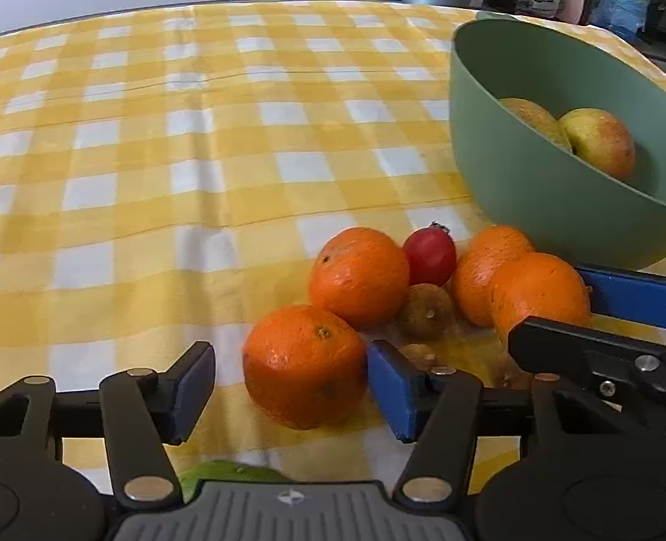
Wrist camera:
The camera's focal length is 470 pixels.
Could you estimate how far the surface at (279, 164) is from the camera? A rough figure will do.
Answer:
270 mm
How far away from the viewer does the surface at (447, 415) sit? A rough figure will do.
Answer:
87 mm
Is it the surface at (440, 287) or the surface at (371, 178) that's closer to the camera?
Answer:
The surface at (440, 287)
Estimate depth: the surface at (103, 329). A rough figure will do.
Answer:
186 mm
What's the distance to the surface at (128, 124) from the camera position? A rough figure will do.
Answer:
278 mm
